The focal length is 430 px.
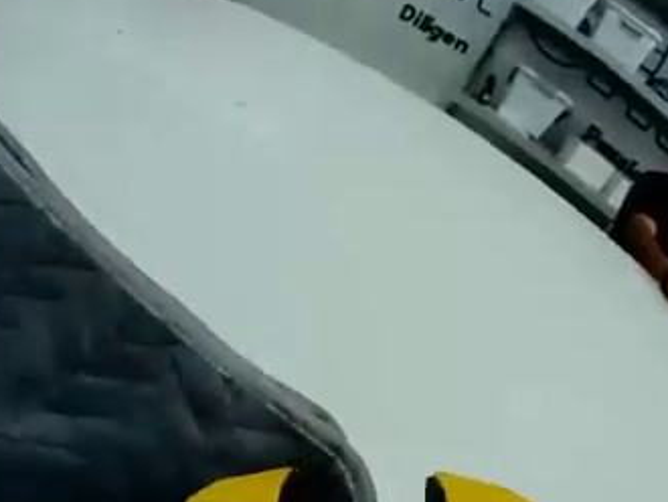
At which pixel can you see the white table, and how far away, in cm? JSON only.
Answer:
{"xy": [349, 241], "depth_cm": 26.8}

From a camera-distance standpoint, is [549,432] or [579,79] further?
[579,79]

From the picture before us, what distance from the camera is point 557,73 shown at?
205.4cm

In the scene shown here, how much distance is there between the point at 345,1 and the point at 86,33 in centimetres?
238.3

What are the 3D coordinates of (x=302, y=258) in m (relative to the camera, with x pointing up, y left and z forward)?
(-0.004, 0.017, 0.232)

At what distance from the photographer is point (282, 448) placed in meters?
0.118

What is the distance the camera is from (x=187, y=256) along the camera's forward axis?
0.193m

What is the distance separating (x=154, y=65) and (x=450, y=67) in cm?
228.3

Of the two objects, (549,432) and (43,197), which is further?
(549,432)

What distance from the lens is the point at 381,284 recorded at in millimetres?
248

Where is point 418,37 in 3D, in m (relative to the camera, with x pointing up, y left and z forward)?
(1.279, -0.483, 2.288)

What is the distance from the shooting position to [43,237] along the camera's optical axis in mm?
143

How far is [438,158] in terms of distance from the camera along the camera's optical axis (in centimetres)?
51.6

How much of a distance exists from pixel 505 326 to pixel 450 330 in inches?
2.38

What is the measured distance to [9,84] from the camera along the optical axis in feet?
0.766

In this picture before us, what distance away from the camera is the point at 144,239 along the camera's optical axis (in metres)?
0.188

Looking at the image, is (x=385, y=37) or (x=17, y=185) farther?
(x=385, y=37)

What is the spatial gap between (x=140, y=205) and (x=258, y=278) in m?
0.073
